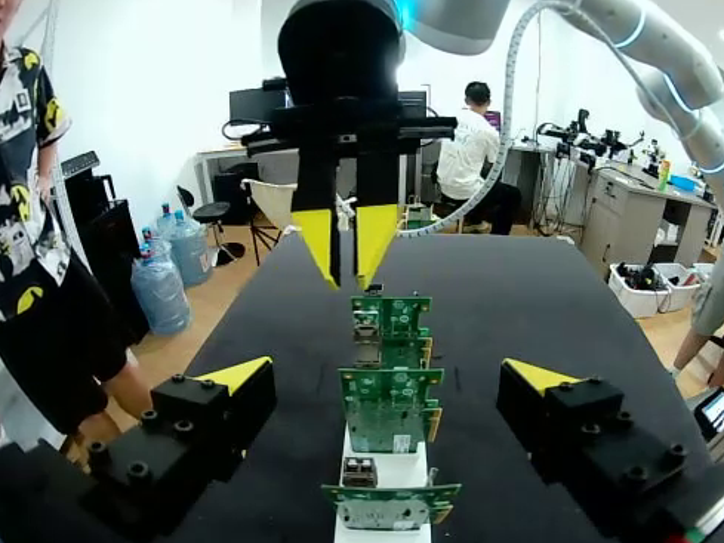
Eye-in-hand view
Is the spot at (283, 40) further back in the scene than the spot at (219, 6)? Yes or no? -> No.
What is the distance between the camera and the spot at (308, 512)? -> Relative to the camera, the spot at (308, 512) sits at a depth of 21.6 cm.
Would the spot at (484, 22) be more than 10 cm from the camera in this shot? Yes or no? -> Yes.
Say the depth of the spot at (369, 176). -> From where the picture was taken, the spot at (369, 176) is about 16.2 cm away.
From where this photo was taken, how far away is the spot at (567, 89)? -> The spot at (567, 89) sits 205.1 cm from the camera.
What's the straight distance from the spot at (548, 14) over to the spot at (308, 512)? -> A straight line from the spot at (548, 14) to the spot at (308, 512) would be 345.7 cm long.
How far is the spot at (484, 22) located from the spot at (369, 176)? -> Between the spot at (484, 22) and the spot at (369, 176), the distance is 19.0 cm.
What depth would a depth sensor at the camera report for the spot at (548, 14)? -> The distance between the lens and the spot at (548, 14) is 172.7 cm.
